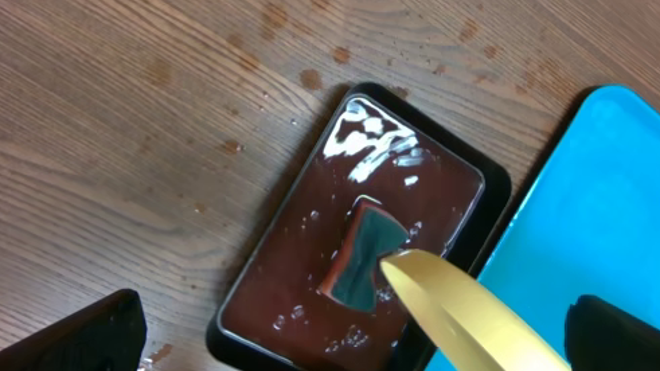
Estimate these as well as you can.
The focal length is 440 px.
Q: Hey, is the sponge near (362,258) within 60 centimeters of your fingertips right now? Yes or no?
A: yes
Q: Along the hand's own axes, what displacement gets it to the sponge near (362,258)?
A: right: 0.5 centimeters, then down: 18.9 centimeters, then forward: 25.3 centimeters
